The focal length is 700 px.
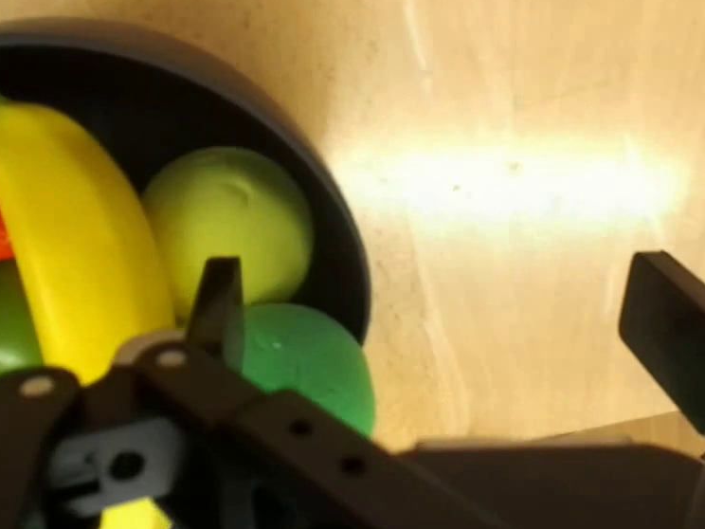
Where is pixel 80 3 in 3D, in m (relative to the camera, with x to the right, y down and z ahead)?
(-0.088, -0.084, 0.221)

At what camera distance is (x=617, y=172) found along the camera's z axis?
27.4 cm

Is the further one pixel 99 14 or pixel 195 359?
pixel 99 14

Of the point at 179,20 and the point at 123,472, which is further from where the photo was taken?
the point at 179,20

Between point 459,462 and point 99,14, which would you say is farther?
point 99,14

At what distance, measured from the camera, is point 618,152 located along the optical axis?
26.8cm

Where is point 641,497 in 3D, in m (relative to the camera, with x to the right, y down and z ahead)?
(0.035, 0.028, 0.087)

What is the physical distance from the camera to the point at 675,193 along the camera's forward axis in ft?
0.924

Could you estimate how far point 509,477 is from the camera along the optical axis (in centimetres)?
8.9

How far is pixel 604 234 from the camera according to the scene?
292 mm

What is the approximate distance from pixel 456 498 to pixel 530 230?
0.222m

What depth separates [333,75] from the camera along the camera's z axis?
24.3 centimetres

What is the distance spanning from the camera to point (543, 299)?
0.306 m

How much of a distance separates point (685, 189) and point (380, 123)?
0.126 meters

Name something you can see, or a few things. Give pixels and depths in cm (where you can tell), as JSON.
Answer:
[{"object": "yellow banana", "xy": [71, 240]}, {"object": "yellow-green fruit", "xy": [236, 208], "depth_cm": 21.8}, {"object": "round green fruit", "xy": [313, 359]}]

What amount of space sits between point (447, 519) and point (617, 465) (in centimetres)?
3.1

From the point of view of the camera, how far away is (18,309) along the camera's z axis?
227 millimetres

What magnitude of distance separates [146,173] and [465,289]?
0.140 meters
